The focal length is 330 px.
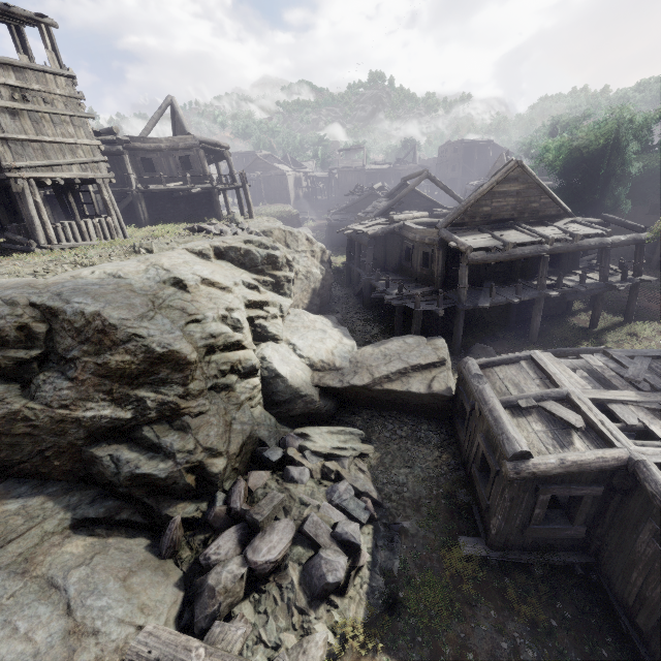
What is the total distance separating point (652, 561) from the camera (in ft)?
20.9

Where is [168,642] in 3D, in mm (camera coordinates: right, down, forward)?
(-1649, 3187, 3371)

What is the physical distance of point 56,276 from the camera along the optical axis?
10203 millimetres

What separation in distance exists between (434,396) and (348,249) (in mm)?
16416

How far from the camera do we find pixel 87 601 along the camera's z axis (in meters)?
6.38

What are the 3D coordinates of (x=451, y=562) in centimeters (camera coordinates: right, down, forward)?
(298, 570, 812)

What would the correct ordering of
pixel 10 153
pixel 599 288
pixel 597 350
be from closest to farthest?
1. pixel 597 350
2. pixel 10 153
3. pixel 599 288

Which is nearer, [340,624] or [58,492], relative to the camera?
[340,624]

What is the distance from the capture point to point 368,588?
24.9 ft

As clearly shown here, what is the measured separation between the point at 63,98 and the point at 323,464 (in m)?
17.5

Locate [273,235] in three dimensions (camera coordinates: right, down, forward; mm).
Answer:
(-3293, -5428, 18984)

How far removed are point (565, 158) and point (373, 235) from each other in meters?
18.4

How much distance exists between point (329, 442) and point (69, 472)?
7.05 metres

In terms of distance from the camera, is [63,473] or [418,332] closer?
[63,473]

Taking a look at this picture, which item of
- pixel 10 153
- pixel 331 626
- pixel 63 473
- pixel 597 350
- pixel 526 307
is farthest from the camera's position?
pixel 526 307

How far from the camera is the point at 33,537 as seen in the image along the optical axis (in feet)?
23.9

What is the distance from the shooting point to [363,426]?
12.6 meters

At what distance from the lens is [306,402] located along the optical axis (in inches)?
476

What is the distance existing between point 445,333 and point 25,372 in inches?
698

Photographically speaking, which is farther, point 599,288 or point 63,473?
point 599,288

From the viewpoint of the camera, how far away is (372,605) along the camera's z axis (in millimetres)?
7348

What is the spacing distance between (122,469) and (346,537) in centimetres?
572

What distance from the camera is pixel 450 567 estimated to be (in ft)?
26.2
